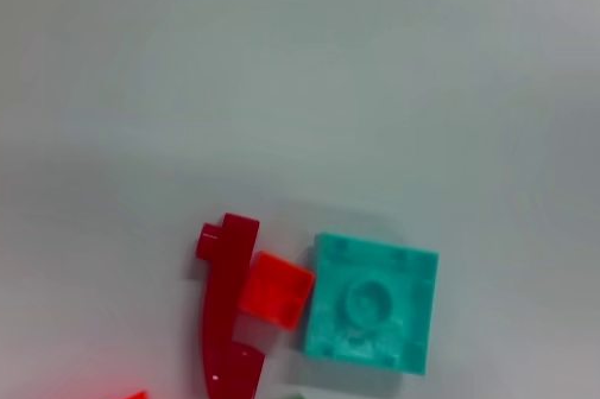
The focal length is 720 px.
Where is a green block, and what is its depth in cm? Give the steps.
Pixel: (373, 289)
Endpoints: (363, 363), (377, 243)
Apparent size = sqrt((377 - 363)^2 + (363 - 243)^2) = 121 px
True size: about 3.1 cm
Depth = focal length * true size / apparent size = 720 * 3.1 / 121 = 18.4 cm
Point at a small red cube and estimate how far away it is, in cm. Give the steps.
Pixel: (278, 286)
Endpoints: (247, 279), (305, 302)
Apparent size = sqrt((305 - 247)^2 + (302 - 279)^2) = 62 px
True size: about 1.6 cm
Depth = focal length * true size / apparent size = 720 * 1.6 / 62 = 18.6 cm
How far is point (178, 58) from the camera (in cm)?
20.2
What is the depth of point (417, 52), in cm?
21.1
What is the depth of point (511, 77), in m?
0.21
